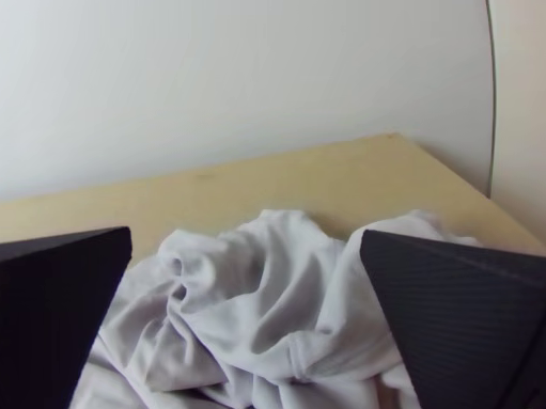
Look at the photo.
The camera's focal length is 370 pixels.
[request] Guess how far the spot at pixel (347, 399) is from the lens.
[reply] 16.5 centimeters
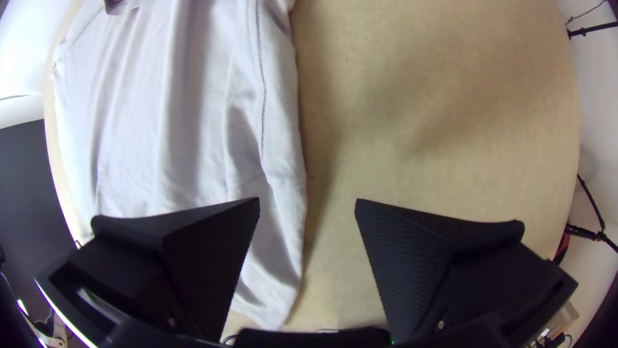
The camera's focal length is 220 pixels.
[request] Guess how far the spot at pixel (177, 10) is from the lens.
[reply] 14.6 centimeters
